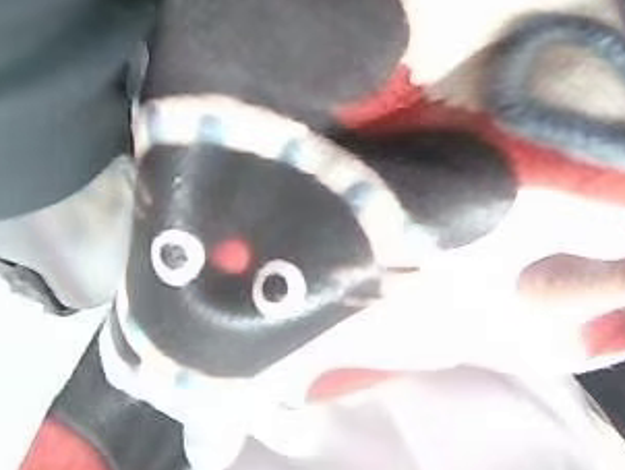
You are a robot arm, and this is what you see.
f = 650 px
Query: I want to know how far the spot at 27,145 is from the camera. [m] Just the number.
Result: 0.091
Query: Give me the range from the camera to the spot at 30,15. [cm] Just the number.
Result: 7.2
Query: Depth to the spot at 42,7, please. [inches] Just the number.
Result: 2.8
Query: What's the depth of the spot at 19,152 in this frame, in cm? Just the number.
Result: 9.2
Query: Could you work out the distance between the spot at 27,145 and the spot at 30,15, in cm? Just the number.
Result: 2.4
